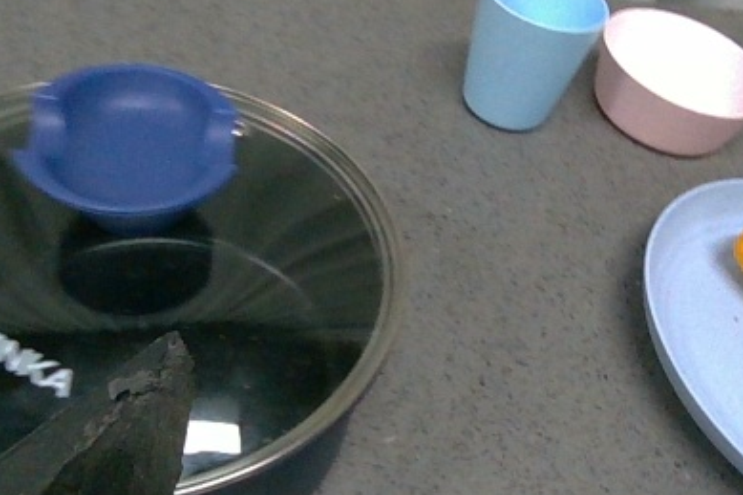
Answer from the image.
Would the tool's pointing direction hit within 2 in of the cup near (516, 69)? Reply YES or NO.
NO
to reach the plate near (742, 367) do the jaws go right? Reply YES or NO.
YES
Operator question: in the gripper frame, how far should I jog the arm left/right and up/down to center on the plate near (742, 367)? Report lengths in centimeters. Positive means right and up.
14, -18
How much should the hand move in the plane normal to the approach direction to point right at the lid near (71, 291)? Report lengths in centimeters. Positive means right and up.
-12, -6
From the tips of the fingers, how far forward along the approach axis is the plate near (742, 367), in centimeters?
21
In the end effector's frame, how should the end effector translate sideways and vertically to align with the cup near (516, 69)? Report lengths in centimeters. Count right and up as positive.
4, -8
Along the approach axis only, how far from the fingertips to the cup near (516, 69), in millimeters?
350
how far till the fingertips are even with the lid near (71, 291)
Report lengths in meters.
0.10
